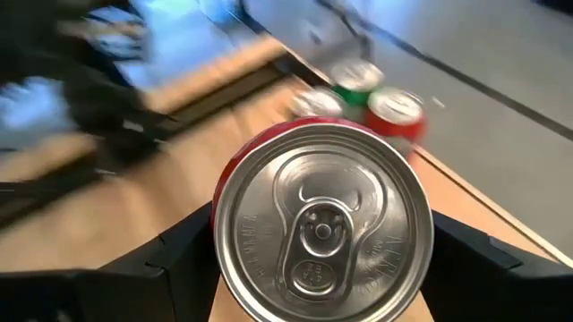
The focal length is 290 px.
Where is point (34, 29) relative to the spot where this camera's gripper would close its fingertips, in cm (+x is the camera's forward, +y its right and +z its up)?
(8.9, -18.8, 10.9)

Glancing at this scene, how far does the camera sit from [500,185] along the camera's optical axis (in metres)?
1.309

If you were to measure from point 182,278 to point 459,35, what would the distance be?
243.8 centimetres

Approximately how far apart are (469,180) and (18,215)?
5.093ft

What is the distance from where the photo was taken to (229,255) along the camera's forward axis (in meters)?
0.078

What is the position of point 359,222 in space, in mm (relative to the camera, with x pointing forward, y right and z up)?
(79, 18, -17)

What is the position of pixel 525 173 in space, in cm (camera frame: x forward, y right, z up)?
(132.2, 107.7, -5.9)

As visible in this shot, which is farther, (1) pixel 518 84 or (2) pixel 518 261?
(1) pixel 518 84

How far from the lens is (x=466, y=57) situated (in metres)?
1.844

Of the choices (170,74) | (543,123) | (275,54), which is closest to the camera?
(275,54)

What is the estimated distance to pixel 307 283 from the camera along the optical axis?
0.255 feet

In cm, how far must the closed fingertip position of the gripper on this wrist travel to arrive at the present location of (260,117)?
47.8

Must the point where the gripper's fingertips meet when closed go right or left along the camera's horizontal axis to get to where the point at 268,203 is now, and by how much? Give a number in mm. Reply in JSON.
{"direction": "left", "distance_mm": 17}

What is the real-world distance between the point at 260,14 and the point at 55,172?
2385 millimetres

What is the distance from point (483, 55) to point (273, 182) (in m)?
2.241

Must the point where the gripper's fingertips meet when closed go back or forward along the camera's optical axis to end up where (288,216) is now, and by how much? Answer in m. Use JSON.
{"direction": "back", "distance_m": 0.030}

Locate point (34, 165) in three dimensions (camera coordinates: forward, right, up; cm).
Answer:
(56.1, -50.4, -0.8)

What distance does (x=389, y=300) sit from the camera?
78 mm

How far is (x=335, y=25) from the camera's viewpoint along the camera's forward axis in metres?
2.288

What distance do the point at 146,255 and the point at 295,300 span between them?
0.039 m

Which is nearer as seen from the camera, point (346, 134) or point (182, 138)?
point (346, 134)

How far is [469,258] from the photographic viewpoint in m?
0.069

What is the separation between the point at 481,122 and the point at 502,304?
1.768 meters

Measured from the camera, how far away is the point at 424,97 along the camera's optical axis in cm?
169.2

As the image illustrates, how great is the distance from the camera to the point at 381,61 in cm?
194.6

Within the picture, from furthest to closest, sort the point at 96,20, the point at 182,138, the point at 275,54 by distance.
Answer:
the point at 275,54
the point at 182,138
the point at 96,20

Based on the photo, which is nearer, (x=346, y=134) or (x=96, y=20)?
(x=346, y=134)
